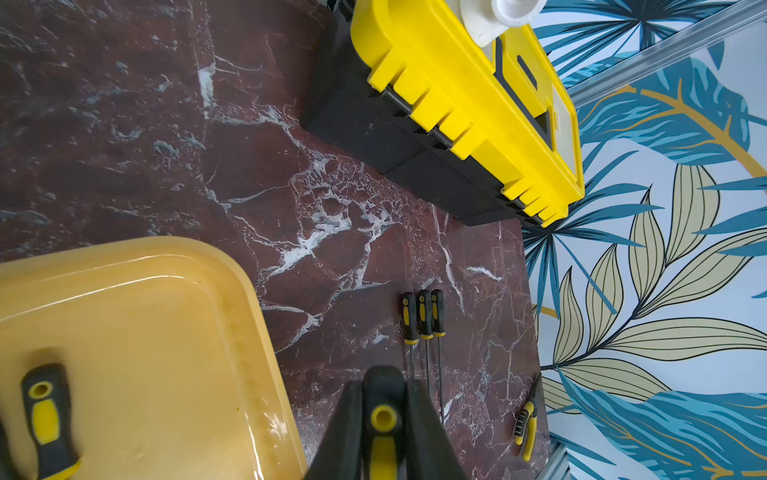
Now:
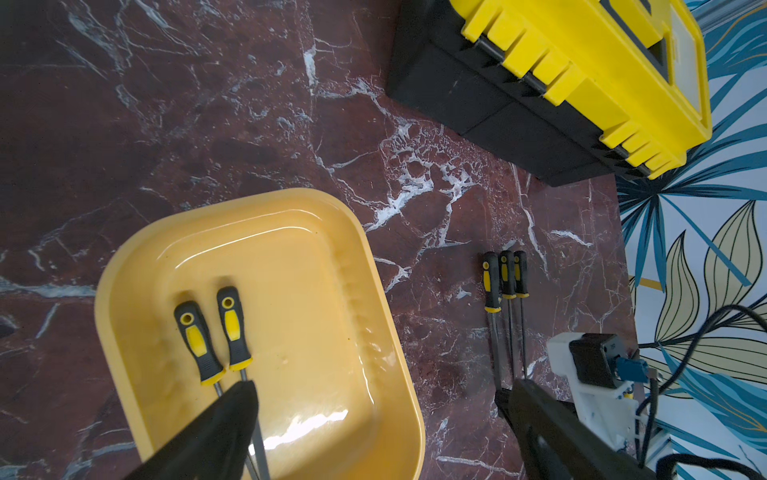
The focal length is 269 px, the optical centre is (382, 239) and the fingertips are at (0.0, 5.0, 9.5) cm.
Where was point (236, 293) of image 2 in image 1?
[62, 372]
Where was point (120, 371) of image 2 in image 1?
out of view
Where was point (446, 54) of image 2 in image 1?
[355, 98]
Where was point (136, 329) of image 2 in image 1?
out of view
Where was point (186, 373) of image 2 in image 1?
out of view
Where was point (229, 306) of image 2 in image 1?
[42, 395]
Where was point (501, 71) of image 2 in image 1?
[410, 122]
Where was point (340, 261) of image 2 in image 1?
[230, 315]
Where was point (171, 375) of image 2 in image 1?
out of view
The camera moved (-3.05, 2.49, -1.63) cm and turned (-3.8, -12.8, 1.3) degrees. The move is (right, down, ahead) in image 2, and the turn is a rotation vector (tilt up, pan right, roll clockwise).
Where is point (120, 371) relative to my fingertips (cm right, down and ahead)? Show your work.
Match in image 1: out of view, so can't triangulate
Estimated depth: about 14.1 cm
Right of the camera: about -13.8 cm
Down from the camera: about 6.5 cm
Offset = (right, down, depth) - fingertips = (-13.8, 6.5, 14.1) - (0.0, 5.0, 9.5) = (-13.8, 1.5, 4.6) cm
If I closed now, would that point be between the fingertips? no
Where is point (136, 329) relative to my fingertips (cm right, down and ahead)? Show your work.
Match in image 1: out of view, so can't triangulate
Estimated depth: about 16.5 cm
Right of the camera: about -15.2 cm
Down from the camera: about 5.2 cm
Offset = (right, down, depth) - fingertips = (-15.2, 5.2, 16.5) - (0.0, 5.0, 9.5) = (-15.2, 0.2, 7.0) cm
If I closed now, would that point be between the fingertips? no
